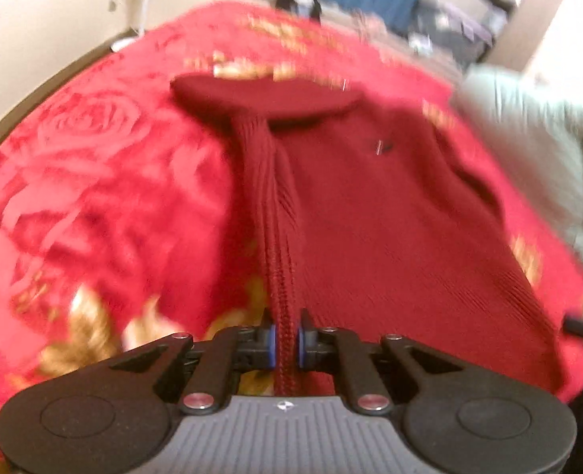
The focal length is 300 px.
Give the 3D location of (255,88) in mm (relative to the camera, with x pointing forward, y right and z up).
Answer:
(436, -57, 240)

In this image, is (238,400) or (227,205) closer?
(238,400)

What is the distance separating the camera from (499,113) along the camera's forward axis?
0.803 m

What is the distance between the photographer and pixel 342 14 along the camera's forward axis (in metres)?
1.675

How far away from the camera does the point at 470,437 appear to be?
0.042m

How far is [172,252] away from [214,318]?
0.071 m

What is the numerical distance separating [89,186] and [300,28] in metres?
1.188

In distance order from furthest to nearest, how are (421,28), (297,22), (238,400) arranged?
1. (421,28)
2. (297,22)
3. (238,400)

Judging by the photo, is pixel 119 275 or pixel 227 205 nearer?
pixel 119 275

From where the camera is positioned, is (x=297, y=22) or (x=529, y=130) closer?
(x=529, y=130)

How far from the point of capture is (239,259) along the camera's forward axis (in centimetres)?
26.8

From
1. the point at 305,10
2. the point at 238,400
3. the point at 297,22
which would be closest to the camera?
the point at 238,400

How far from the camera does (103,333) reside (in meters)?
0.187

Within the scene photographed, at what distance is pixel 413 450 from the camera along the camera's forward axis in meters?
0.043

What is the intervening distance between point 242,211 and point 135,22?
210.8 centimetres

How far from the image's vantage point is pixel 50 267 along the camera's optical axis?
0.639 ft

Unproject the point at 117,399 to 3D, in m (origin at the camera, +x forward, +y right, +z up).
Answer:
(0.053, -0.041, -0.038)

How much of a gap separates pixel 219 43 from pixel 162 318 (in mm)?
722

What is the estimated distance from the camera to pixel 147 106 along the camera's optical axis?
1.227 ft

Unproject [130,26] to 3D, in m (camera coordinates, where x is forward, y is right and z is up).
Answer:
(1.464, -1.122, 1.485)

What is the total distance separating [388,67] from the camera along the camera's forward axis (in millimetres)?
1070

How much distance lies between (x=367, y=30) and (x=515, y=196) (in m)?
1.567

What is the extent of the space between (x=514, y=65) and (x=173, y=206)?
2360mm
